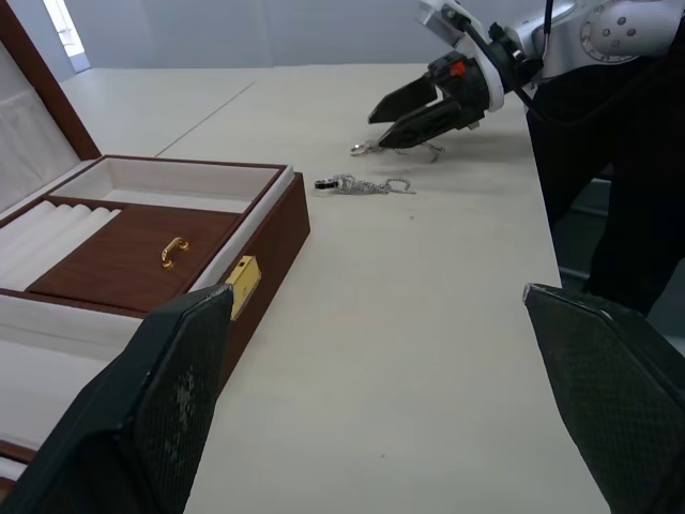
How far off is the gold handle at (171,246) from whoever took this picture?

210mm

Can you tell me whether the surface at (595,402) or the surface at (213,208) is closer to the camera?

the surface at (595,402)

How much extra depth does the surface at (515,176) have over the surface at (46,241)?

127mm

between the surface at (222,185) and the surface at (215,236) which is further from camera

the surface at (222,185)

Range to the surface at (259,235)?

239mm

how far is the gold handle at (171,246) from the surface at (595,402) in real life

191mm

